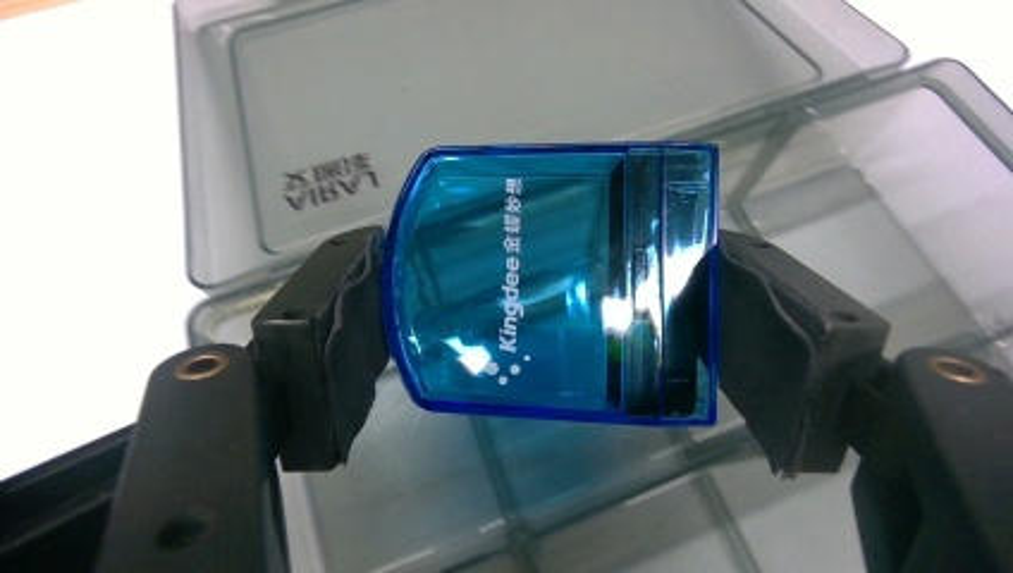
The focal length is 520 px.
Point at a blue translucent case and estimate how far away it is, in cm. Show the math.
Location: (550, 237)
Opposite edges: (385, 284), (686, 284)
Apparent size = 686 − 385 = 301 px
True size ≈ 5.5 cm
Distance = focal length × true size ÷ apparent size = 520 × 5.5 ÷ 301 = 9.5 cm
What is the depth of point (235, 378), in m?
0.070
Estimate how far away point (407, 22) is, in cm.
19.5
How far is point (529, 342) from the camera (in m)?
0.095
